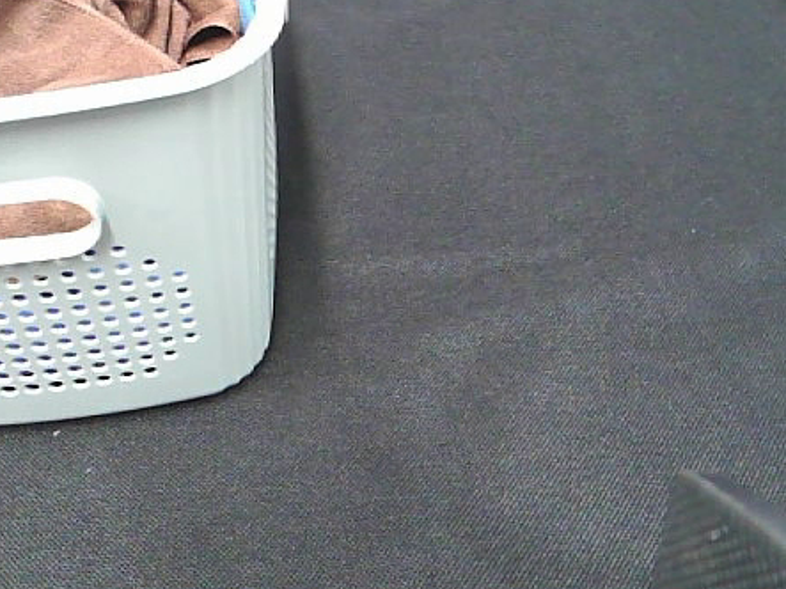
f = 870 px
jaw tips to the basket @ (105, 149) forward along the gripper's pointing direction - 18.2 cm
jaw tip to the towel @ (32, 0) distance - 41.0 cm
fingertip-to-basket @ (105, 149) lateral offset - left by 6.5 cm
Own-frame vertical gripper shift toward the basket @ (105, 149) - up
